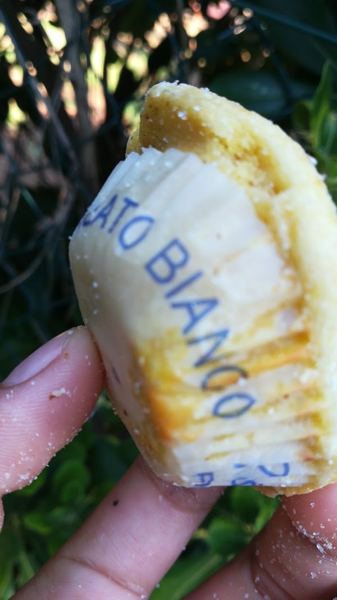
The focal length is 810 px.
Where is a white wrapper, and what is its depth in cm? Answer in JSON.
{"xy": [197, 323], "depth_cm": 12.0}
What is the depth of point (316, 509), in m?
0.16
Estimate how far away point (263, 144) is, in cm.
12.2
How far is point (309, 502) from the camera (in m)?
0.16
